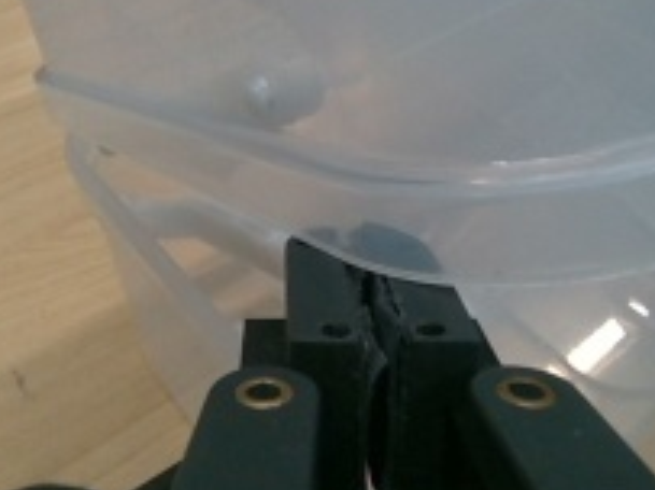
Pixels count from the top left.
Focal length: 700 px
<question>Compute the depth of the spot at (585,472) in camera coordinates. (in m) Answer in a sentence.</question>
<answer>The spot at (585,472) sits 0.063 m from the camera.</answer>
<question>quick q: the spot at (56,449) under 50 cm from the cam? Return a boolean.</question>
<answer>true</answer>
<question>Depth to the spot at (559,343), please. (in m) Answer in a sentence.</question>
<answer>Along the camera's viewing axis, the spot at (559,343) is 0.311 m out.</answer>
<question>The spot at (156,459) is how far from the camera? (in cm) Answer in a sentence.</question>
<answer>The depth of the spot at (156,459) is 24.1 cm.</answer>
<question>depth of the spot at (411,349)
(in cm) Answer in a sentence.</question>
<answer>In this image, the depth of the spot at (411,349) is roughly 8.1 cm.</answer>
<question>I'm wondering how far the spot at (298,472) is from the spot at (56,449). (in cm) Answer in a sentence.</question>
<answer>As the crow flies, the spot at (56,449) to the spot at (298,472) is 20.8 cm.</answer>
